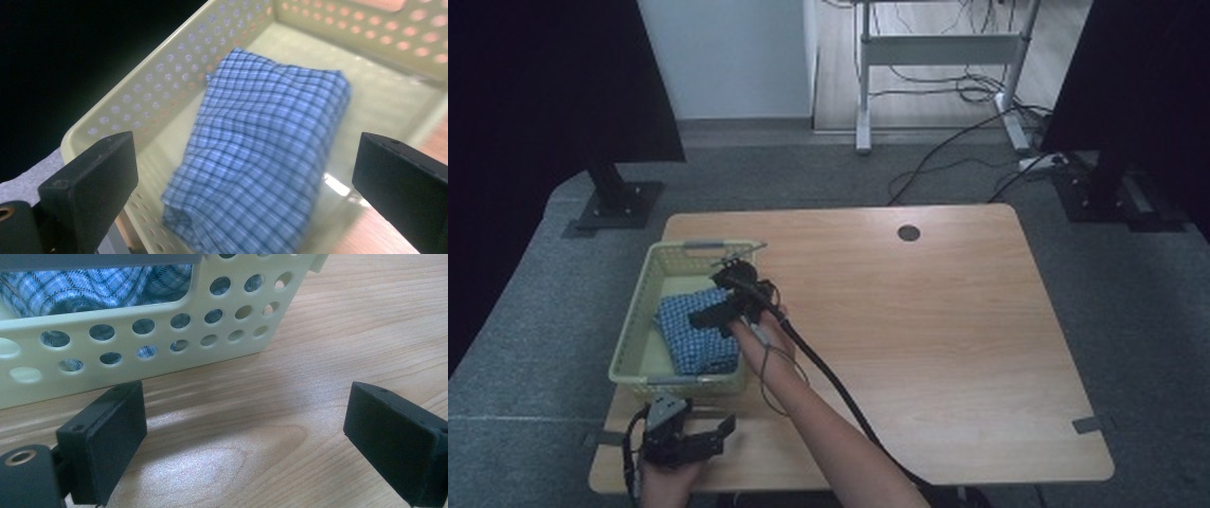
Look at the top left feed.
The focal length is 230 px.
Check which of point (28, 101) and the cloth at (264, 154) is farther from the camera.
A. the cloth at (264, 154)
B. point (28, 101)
B.
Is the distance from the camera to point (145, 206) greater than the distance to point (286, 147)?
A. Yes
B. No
A.
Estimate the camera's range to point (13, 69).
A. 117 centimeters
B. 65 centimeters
B.
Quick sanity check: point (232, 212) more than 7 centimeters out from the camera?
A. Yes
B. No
A.
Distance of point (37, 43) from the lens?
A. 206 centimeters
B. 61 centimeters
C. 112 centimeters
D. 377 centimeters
B.
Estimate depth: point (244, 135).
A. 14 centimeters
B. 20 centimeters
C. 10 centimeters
B.
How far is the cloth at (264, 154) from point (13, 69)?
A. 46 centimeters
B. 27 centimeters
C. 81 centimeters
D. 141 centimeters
C.
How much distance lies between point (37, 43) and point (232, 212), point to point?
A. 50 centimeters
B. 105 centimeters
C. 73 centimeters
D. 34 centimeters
C.
